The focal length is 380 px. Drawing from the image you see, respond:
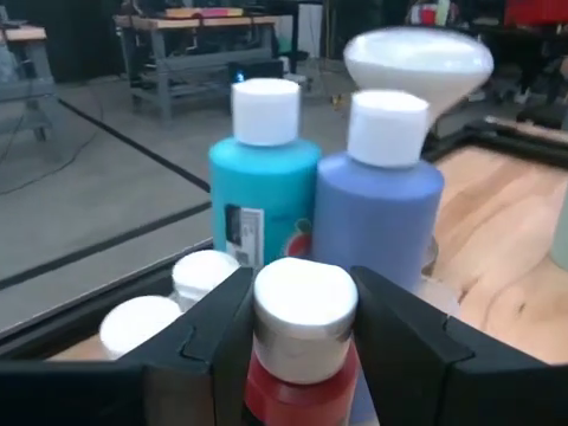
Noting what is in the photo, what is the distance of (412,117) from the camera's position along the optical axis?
0.129 metres

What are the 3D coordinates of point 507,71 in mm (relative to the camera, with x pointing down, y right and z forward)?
(-1341, 2112, 3681)

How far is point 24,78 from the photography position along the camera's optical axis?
2466 millimetres

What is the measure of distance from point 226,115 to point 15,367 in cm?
379.6

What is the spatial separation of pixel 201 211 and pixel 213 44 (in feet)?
6.467

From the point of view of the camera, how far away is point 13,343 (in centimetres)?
22.1

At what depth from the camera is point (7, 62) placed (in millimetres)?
2500

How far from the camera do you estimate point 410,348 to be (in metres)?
0.070

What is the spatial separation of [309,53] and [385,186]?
16.719 ft

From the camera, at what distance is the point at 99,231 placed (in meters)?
1.894

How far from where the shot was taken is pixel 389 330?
0.078m

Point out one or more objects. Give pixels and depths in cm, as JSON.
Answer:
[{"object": "teal bottle", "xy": [265, 194], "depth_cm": 15.3}]

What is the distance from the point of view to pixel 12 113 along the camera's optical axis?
103.93 inches

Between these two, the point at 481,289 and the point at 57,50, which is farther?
the point at 57,50

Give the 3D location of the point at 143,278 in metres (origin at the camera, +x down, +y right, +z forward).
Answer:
(0.049, -0.104, 0.281)

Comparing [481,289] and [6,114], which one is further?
[6,114]

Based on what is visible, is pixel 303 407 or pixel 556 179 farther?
pixel 556 179

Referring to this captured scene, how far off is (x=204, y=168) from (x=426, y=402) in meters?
2.600
